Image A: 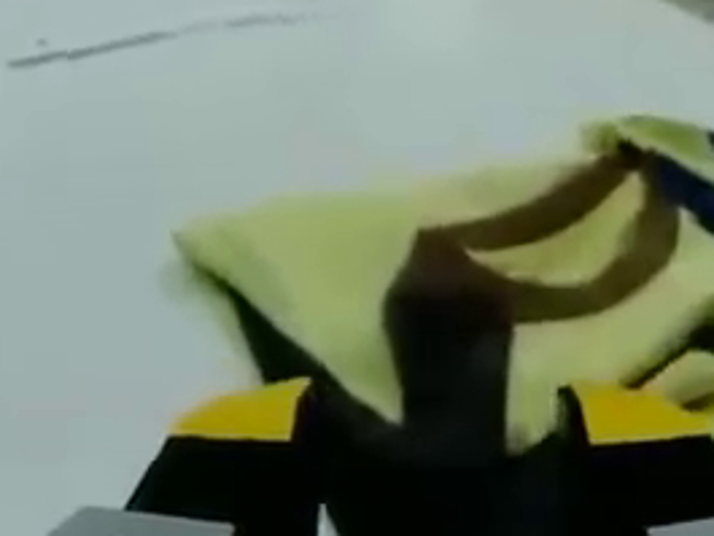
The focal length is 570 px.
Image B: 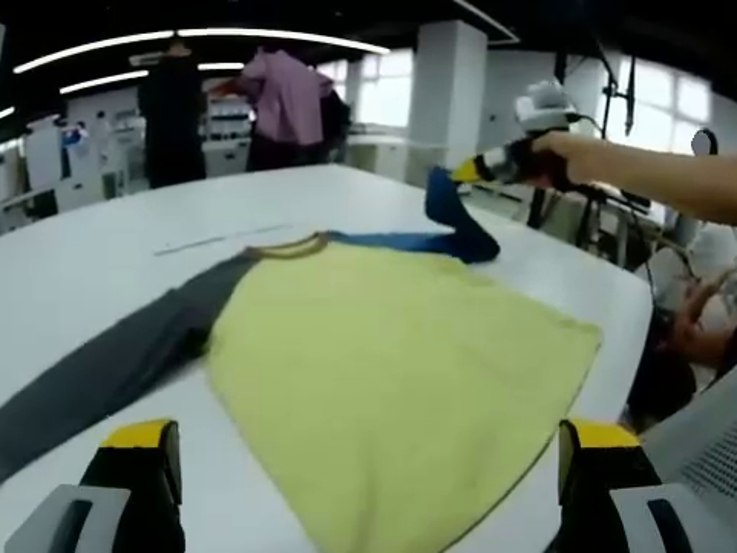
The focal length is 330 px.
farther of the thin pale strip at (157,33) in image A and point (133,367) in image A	thin pale strip at (157,33) in image A
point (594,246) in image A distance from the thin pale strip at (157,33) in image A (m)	0.35
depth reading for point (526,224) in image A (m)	0.22
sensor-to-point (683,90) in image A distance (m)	0.40
